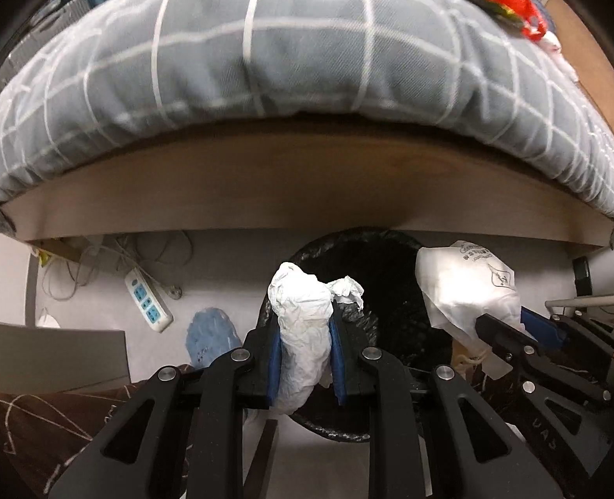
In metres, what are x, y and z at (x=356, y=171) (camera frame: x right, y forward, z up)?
(0.039, 0.183, 0.062)

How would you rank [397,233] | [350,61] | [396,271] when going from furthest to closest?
[396,271] > [397,233] > [350,61]

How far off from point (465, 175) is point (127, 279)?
0.69 meters

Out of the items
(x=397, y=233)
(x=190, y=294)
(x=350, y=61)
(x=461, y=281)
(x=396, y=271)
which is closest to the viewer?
(x=350, y=61)

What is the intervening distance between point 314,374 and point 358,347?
2.3cm

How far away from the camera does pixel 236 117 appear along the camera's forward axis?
0.340ft

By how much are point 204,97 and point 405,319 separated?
17.00 inches

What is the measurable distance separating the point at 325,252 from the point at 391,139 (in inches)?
6.74

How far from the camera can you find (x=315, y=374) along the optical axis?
3.53 inches

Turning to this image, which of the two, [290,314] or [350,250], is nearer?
[290,314]

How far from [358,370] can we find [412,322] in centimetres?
35.7

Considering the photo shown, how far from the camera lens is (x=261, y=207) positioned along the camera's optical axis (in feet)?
0.80

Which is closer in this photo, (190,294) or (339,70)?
(339,70)

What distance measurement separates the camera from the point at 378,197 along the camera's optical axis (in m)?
0.23

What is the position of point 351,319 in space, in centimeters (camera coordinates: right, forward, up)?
(1.9, 10.0, -3.0)

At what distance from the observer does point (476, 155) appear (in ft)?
0.48

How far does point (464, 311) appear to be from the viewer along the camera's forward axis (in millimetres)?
124

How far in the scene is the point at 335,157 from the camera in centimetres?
16.4

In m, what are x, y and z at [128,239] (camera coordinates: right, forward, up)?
(-0.494, 0.531, 0.029)

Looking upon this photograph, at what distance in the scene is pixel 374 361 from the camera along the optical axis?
0.07 metres

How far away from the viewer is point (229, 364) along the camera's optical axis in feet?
0.23

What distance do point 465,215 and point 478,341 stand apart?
18.9cm

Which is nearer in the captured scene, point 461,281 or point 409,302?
point 461,281
